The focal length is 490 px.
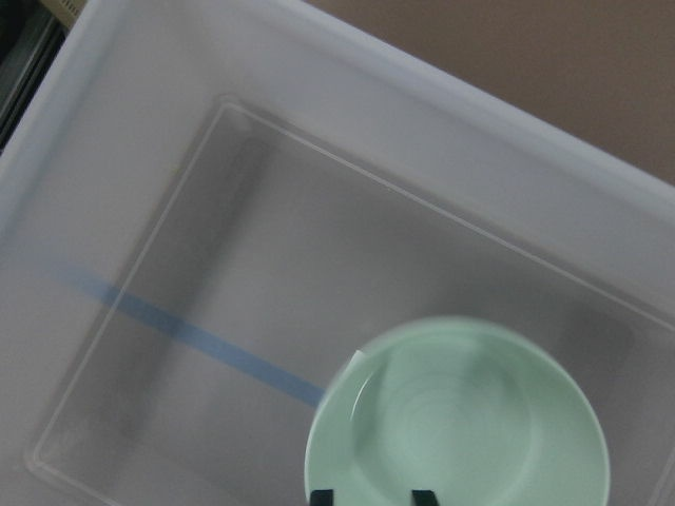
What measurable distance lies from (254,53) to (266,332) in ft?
0.434

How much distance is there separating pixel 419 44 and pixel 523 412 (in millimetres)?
197

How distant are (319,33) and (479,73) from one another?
131mm

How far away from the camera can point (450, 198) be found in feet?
0.825

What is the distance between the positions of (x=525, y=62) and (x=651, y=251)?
0.122 m

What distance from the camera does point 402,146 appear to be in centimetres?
22.4

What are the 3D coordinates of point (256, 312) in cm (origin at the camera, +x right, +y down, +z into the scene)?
(-4.2, 2.9, 25.2)

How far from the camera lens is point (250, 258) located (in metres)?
0.254

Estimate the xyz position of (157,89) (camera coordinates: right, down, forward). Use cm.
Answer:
(-7.7, -7.2, 21.1)

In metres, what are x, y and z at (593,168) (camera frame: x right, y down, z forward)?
(0.082, -0.028, 0.158)

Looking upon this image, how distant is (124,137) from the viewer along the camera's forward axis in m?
0.207

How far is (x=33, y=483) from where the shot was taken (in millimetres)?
246

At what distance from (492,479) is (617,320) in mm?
102

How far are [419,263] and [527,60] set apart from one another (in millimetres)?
123

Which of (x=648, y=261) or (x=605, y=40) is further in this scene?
(x=605, y=40)

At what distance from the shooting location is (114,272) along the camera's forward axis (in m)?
0.251

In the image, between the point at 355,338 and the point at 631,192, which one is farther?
the point at 355,338

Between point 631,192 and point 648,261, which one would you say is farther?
point 648,261

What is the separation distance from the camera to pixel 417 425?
0.810ft

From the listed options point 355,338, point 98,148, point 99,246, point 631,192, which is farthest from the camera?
point 355,338

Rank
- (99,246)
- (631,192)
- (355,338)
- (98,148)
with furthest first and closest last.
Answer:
(355,338), (99,246), (98,148), (631,192)

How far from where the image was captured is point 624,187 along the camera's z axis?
0.159m

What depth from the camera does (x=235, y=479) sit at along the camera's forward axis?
9.68 inches
